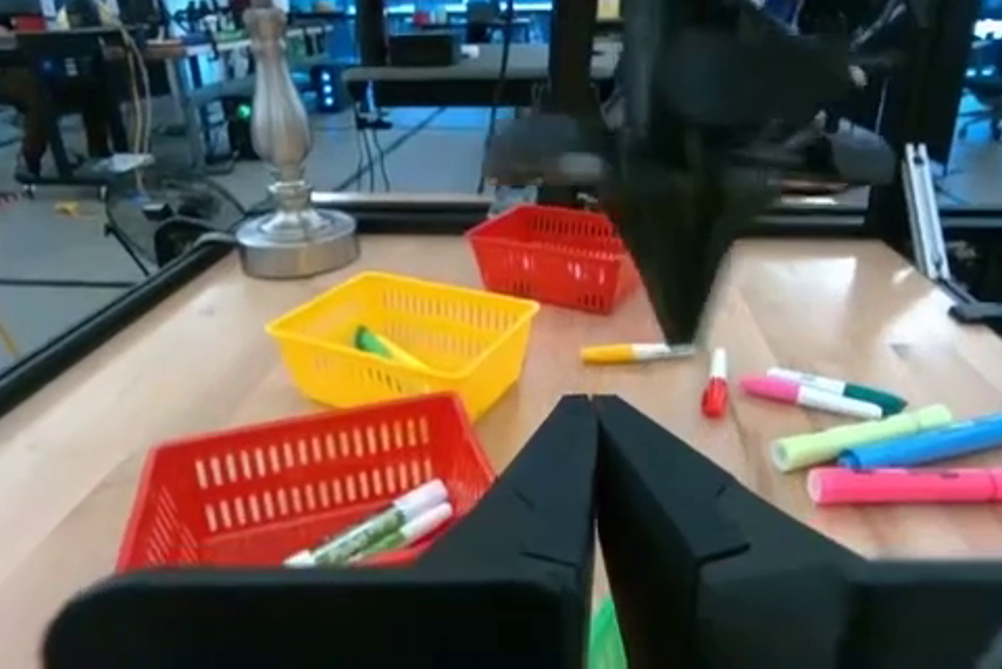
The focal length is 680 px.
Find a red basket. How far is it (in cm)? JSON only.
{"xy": [253, 490], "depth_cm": 34.6}
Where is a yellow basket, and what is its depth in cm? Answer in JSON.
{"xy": [457, 326], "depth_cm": 50.4}
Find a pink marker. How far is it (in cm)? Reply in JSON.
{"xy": [836, 484], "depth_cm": 35.9}
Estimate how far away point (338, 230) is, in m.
0.713
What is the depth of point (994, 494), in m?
0.356
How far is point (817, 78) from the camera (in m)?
0.241
